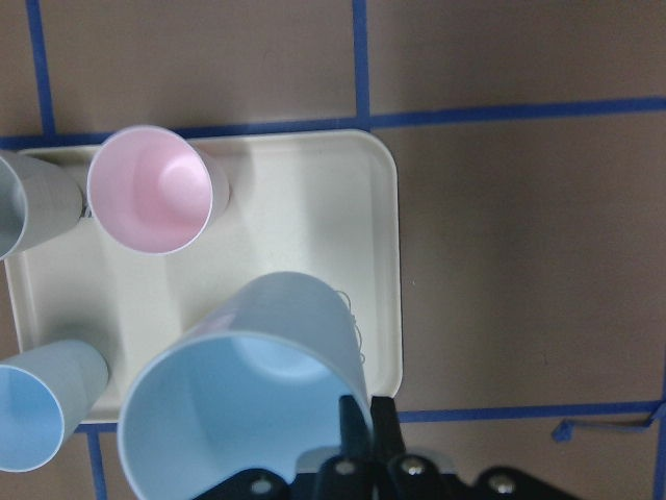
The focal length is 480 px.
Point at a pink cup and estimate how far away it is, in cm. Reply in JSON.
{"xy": [156, 190], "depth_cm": 36.6}
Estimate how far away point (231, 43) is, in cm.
37.5
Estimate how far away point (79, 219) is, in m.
0.392
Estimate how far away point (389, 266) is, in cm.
39.8
